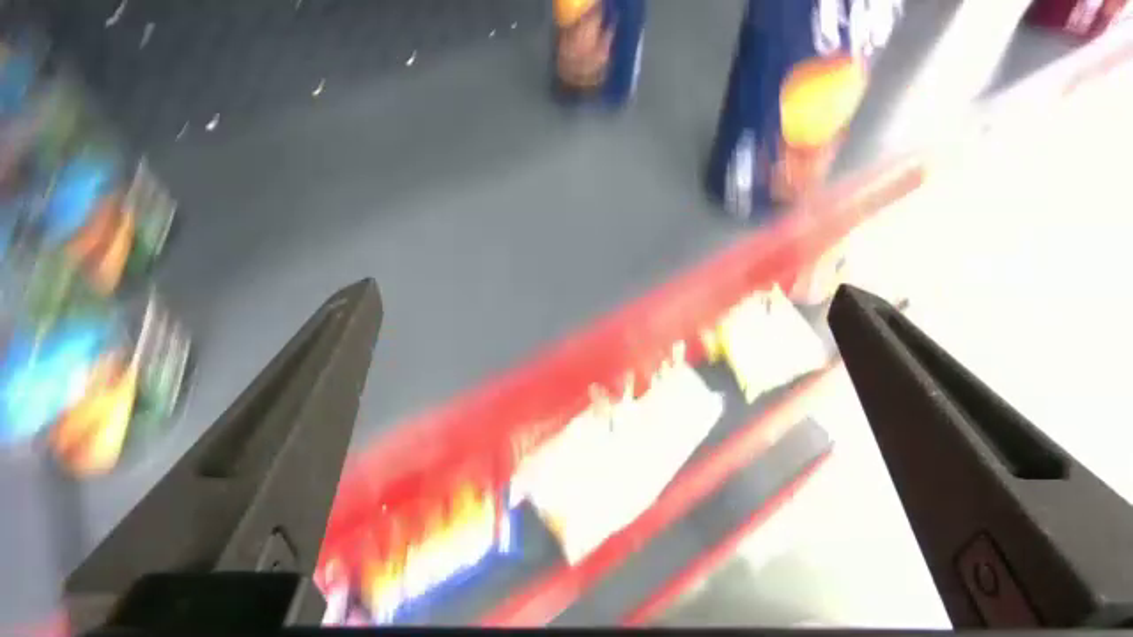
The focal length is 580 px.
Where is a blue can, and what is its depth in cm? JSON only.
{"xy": [808, 45], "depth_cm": 27.8}
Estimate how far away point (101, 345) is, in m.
0.23
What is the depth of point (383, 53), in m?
0.45
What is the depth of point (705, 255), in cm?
33.4
